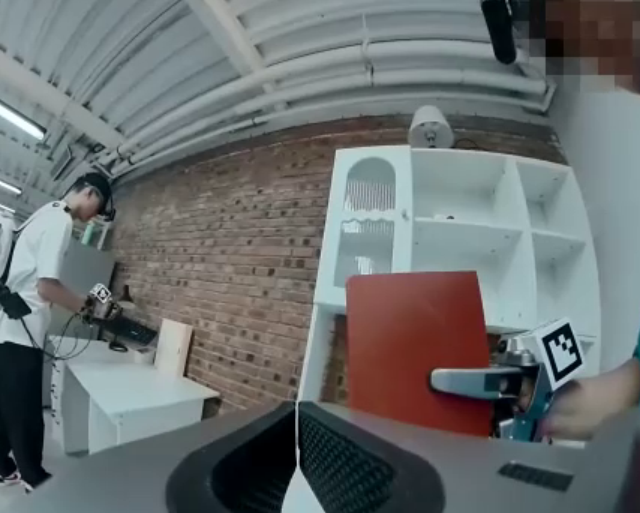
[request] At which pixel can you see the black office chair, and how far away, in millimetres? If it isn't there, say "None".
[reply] None
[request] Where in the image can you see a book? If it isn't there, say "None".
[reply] [417, 342]
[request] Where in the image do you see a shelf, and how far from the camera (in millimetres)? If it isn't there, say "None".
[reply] [462, 215], 961 mm
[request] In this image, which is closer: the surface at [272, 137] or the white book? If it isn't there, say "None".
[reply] None
